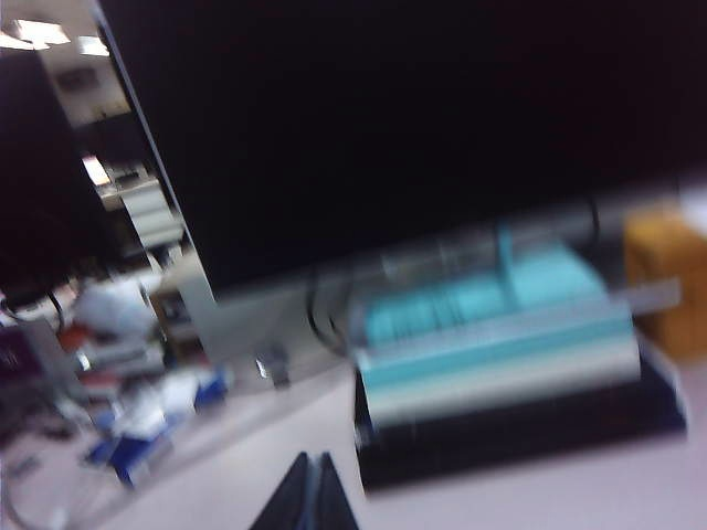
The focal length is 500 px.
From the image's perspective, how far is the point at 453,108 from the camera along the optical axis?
445 mm

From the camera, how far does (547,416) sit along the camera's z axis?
0.450m

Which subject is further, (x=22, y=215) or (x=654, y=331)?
(x=22, y=215)

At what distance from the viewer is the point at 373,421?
47.9cm

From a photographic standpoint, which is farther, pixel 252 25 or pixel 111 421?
pixel 111 421

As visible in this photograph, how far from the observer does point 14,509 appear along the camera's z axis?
22.81 inches

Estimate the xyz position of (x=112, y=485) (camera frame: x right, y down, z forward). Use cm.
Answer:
(-28.3, 25.4, 57.6)

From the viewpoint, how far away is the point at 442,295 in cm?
57.5

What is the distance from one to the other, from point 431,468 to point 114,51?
1.503ft

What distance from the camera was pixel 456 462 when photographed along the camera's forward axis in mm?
454

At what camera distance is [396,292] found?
2.021 feet

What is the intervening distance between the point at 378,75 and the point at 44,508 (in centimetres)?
59.1

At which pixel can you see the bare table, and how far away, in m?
[222, 476], 0.542 m

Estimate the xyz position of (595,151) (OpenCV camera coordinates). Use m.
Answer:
(0.215, -0.102, 0.460)

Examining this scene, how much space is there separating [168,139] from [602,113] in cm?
38.8

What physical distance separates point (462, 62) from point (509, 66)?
4.1 centimetres

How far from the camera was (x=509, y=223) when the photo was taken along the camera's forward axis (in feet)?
1.592
